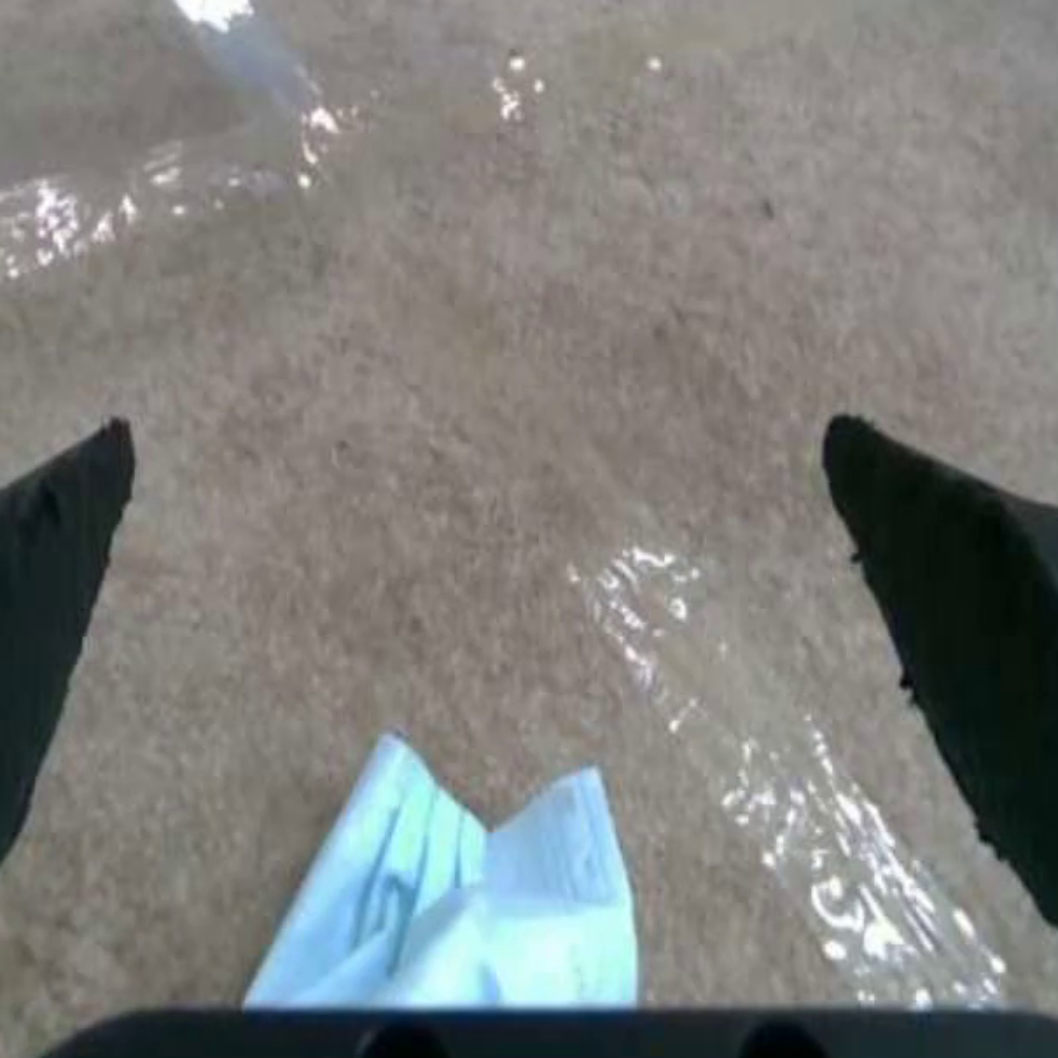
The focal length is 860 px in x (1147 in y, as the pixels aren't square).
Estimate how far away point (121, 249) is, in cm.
32.4
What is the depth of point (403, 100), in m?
0.405
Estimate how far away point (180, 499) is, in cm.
26.6
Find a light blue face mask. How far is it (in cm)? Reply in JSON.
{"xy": [485, 929], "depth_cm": 15.6}
